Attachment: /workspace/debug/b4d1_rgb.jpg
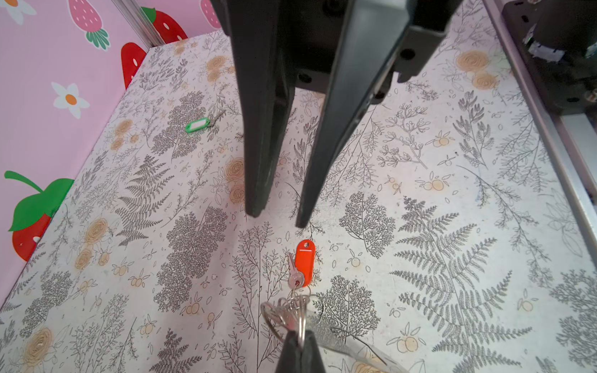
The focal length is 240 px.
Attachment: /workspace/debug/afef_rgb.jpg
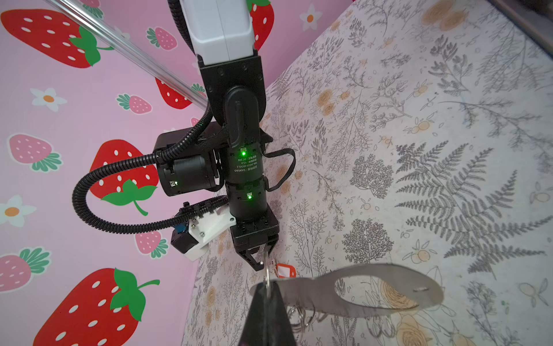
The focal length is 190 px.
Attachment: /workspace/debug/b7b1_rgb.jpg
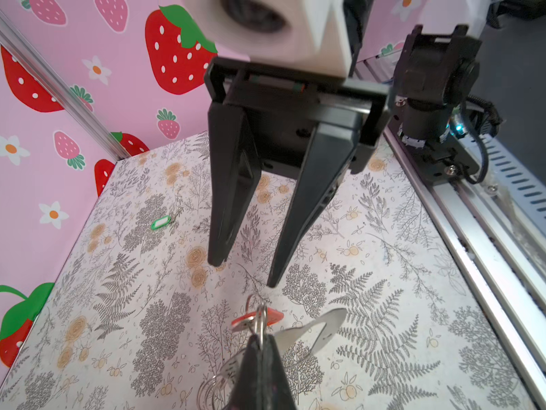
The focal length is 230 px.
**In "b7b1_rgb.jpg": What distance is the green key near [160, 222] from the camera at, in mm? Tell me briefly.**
477 millimeters, roughly.

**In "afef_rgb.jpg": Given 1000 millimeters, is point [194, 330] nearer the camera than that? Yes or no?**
Yes.

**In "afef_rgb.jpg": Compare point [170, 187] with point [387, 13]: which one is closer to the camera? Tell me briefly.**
Point [170, 187], it seems.

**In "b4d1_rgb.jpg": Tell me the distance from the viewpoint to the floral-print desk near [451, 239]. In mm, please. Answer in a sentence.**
It's about 235 millimeters away.

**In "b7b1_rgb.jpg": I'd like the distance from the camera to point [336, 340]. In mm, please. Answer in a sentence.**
I'd estimate 270 millimeters.

